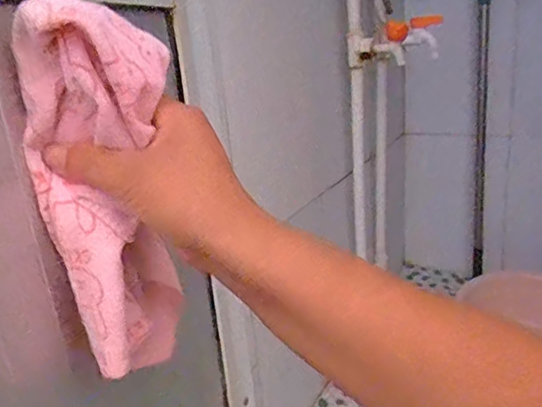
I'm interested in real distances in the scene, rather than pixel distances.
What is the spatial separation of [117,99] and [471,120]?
142.0cm

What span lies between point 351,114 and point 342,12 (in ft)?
0.667

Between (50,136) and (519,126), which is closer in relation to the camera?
(50,136)

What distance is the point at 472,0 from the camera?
1338 mm

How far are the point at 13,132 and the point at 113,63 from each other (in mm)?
68

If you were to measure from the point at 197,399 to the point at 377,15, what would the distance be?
89.6cm

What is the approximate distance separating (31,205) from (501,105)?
131.3cm

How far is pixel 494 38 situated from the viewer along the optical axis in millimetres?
1308

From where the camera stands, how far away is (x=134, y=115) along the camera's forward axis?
272 mm

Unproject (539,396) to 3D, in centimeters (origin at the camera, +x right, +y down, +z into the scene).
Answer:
(14.3, 10.3, 26.9)

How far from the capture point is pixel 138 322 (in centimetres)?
31.8

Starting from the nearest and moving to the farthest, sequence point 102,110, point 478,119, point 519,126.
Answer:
point 102,110, point 519,126, point 478,119

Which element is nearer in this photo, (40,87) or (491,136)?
(40,87)

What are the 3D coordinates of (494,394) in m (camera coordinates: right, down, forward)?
(0.120, 0.103, 0.273)

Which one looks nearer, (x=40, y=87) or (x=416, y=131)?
(x=40, y=87)

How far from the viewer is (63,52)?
25.7 cm

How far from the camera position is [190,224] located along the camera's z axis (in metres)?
0.278

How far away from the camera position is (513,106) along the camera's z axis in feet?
4.353

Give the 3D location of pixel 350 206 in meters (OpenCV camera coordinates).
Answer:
(0.182, 0.007, 1.182)

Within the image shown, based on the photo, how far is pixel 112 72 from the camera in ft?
0.840

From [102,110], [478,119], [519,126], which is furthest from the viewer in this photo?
[478,119]

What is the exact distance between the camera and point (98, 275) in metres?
0.287

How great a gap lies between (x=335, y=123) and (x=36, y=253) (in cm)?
90.5
